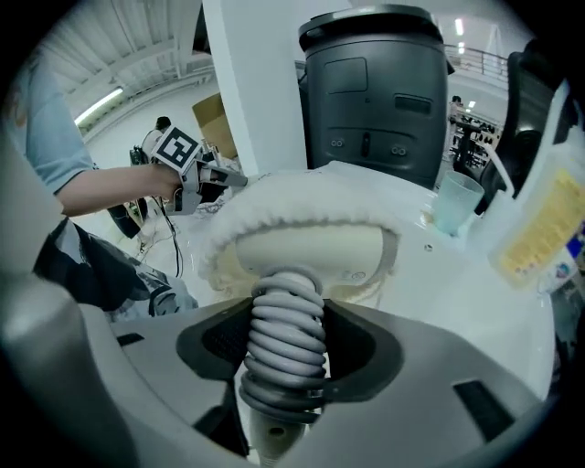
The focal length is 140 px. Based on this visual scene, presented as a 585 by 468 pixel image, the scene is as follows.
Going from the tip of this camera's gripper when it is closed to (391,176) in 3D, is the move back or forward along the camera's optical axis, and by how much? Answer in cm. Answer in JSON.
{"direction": "forward", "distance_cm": 19.6}

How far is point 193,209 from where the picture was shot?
23.1 centimetres

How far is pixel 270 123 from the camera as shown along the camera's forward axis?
41.5cm

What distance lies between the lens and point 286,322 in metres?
0.08

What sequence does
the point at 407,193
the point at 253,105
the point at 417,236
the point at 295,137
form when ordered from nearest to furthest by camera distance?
the point at 417,236
the point at 407,193
the point at 253,105
the point at 295,137

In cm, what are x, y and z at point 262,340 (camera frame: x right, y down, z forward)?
(-2.0, 7.4, 7.8)

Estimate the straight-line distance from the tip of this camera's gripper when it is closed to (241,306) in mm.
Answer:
35

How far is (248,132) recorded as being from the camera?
1.284 ft

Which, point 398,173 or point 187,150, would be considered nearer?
point 187,150

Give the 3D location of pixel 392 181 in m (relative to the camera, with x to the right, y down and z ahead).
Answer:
(0.255, -0.127, 0.293)

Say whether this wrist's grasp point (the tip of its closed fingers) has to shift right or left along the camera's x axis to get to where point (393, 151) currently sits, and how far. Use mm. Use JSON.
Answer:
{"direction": "right", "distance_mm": 359}

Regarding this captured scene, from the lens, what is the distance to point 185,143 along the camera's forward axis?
16.1cm

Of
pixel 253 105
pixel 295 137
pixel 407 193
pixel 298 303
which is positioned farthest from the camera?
pixel 295 137

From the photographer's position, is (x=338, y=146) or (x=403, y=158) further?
(x=338, y=146)

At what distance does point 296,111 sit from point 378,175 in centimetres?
40.2

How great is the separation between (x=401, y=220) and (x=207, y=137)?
5.547ft

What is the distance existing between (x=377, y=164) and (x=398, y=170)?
83 mm

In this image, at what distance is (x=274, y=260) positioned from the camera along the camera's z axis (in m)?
0.10

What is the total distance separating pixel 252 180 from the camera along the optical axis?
0.990 ft

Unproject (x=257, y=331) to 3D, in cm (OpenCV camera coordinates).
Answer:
(-2.5, 7.1, 8.4)

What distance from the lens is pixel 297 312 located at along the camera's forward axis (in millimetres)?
85

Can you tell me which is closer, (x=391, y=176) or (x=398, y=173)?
(x=391, y=176)

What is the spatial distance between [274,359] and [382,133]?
0.60m

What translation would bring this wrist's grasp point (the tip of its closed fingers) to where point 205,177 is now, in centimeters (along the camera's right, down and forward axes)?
(-15.6, -15.4, 11.9)

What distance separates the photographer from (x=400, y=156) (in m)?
0.37

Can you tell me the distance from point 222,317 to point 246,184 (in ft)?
0.95
